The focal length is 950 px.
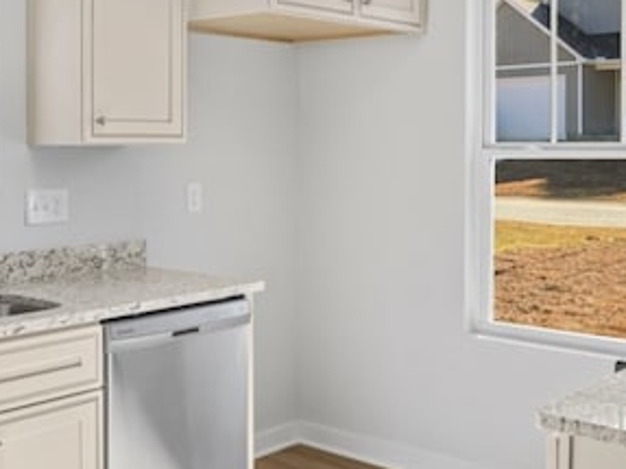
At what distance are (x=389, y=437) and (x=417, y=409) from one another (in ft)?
0.66

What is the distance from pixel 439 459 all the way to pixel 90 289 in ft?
5.51

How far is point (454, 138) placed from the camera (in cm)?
381

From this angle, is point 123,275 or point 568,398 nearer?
point 568,398

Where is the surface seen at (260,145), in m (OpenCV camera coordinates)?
(-0.23, -0.39, 4.11)

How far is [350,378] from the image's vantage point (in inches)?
166

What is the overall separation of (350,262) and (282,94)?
80 cm

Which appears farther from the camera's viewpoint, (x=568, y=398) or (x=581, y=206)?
(x=581, y=206)

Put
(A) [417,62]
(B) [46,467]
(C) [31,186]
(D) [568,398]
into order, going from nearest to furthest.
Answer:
(D) [568,398] < (B) [46,467] < (C) [31,186] < (A) [417,62]

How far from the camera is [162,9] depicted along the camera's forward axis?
127 inches

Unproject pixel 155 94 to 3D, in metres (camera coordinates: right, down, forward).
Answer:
(-0.54, -0.48, 3.24)

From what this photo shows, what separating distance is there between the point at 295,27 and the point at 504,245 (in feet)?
3.93

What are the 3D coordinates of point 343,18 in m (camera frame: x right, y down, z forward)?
(0.11, -0.79, 3.46)

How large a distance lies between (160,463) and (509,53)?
205 centimetres

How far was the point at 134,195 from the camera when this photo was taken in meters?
3.57

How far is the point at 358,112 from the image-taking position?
4074 mm

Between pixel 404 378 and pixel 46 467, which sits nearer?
pixel 46 467

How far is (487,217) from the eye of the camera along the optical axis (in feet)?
12.6

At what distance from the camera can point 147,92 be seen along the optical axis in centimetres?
321

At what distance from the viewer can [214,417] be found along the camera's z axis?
10.1 feet

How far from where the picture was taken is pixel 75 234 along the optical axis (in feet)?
11.1

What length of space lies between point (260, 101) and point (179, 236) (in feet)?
2.38

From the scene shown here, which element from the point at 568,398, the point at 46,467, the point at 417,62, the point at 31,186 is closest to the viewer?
the point at 568,398
